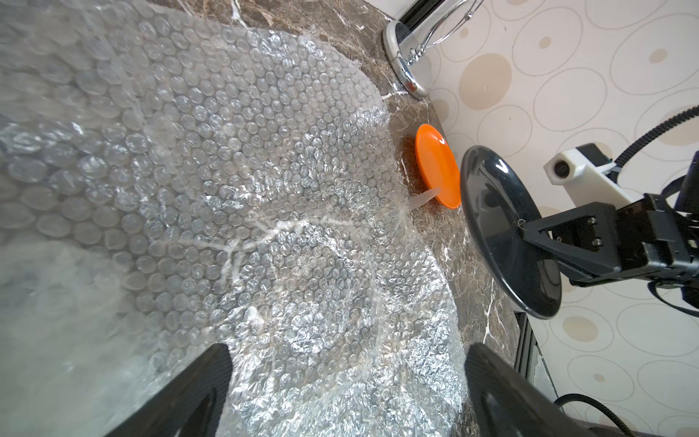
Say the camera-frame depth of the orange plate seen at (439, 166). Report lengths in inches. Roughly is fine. 18 in.
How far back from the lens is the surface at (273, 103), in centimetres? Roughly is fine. That's 24 cm.
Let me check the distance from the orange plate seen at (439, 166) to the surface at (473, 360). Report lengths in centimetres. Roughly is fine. ~40 cm
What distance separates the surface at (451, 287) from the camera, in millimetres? About 386 mm.
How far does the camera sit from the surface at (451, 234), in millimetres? Somewhere near 436 mm.
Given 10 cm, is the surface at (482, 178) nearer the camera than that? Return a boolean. false
